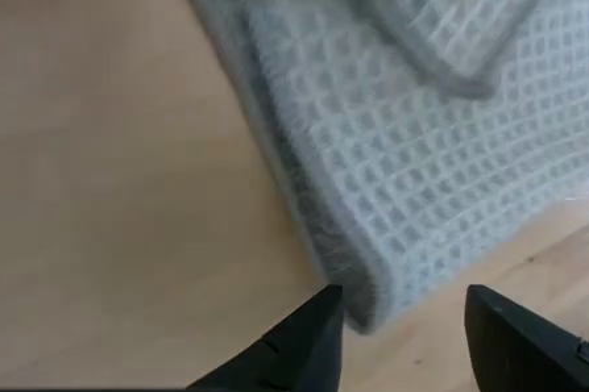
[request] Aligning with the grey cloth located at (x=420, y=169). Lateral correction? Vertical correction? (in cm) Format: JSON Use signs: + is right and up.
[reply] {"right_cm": 0.9, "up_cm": 2.8}
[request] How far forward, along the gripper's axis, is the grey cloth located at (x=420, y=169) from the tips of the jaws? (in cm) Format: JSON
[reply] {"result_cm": 3.3}
